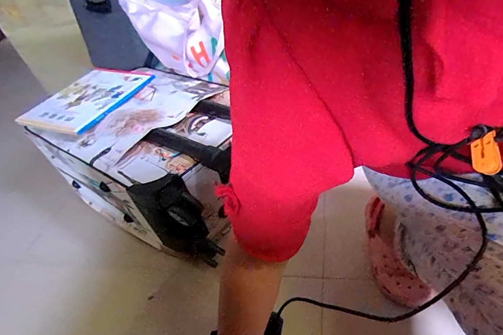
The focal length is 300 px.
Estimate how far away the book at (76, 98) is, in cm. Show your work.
Edge pixels: (16, 120), (153, 75)
Real span ≈ 38.5 cm
Span in pixels = sqrt((153 - 16)^2 + (120 - 75)^2) = 144 px
Distance from the camera = focal length * real span / span in pixels = 300 * 38.5 / 144 = 80.2 cm
